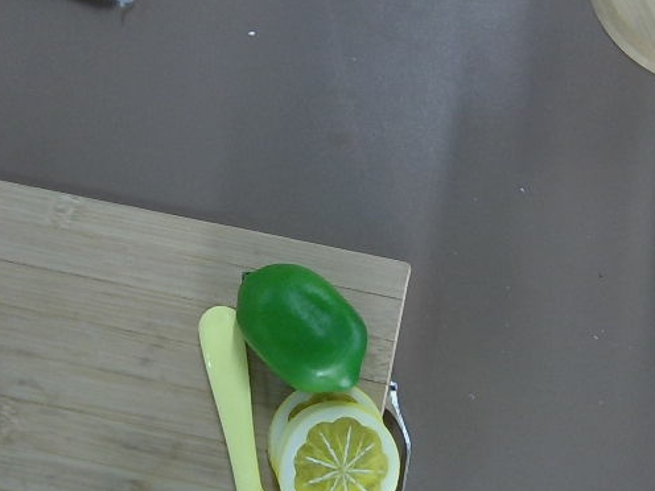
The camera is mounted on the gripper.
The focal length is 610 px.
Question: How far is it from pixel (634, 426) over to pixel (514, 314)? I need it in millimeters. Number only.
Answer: 87

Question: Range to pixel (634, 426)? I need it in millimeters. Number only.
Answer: 317

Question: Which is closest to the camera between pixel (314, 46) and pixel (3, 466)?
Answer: pixel (3, 466)

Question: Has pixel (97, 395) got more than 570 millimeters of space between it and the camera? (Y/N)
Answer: N.

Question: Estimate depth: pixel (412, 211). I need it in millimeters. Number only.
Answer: 342

